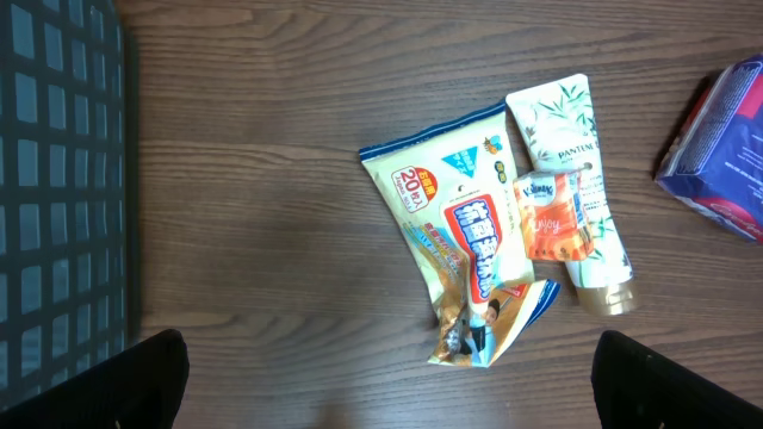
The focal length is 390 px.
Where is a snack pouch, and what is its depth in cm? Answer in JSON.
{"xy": [444, 171], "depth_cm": 32.5}
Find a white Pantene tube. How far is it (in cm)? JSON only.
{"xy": [552, 107], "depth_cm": 34.4}
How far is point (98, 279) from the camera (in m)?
0.28
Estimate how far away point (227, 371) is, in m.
0.37
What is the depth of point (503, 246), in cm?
33.8
